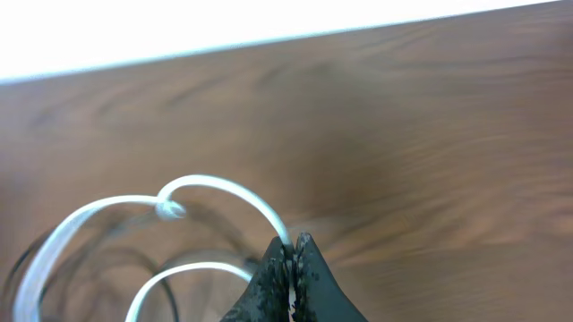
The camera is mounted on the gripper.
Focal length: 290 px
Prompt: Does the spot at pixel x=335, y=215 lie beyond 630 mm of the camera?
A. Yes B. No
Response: B

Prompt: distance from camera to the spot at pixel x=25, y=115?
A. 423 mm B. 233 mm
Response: A

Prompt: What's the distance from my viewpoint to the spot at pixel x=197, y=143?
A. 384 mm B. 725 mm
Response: A

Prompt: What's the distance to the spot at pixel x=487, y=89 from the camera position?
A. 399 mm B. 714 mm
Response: A

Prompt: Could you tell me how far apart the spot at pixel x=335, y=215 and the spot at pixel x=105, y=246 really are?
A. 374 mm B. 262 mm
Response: B

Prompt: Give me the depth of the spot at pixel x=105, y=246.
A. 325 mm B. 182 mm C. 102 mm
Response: A

